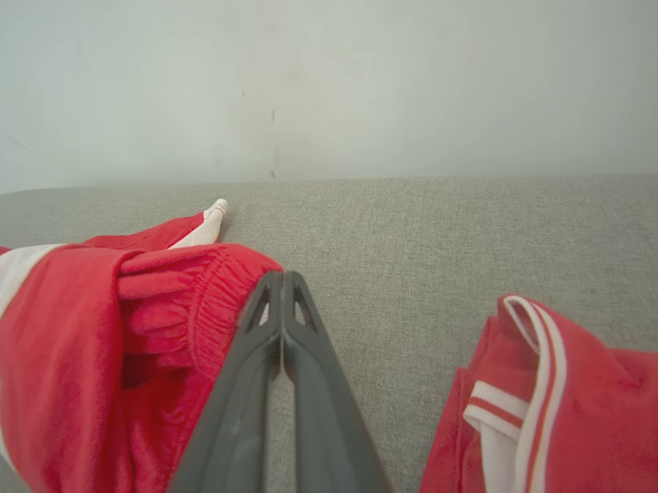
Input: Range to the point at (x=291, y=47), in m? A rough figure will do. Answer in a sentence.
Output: Looking through the camera, the point at (x=291, y=47) is about 0.37 m away.
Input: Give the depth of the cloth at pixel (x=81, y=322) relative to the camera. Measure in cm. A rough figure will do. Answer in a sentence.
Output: The camera sees the cloth at pixel (x=81, y=322) at a depth of 11 cm.
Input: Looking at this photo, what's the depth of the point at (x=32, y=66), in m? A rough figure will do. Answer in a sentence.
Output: Looking through the camera, the point at (x=32, y=66) is about 0.45 m away.
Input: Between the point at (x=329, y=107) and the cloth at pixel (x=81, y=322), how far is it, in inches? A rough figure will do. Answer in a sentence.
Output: Between the cloth at pixel (x=81, y=322) and the point at (x=329, y=107), the distance is 15 in.
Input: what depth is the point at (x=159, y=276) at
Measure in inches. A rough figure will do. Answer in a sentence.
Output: Seen from the camera, the point at (x=159, y=276) lies at a depth of 4 in.
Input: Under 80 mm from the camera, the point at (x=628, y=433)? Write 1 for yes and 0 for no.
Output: 0
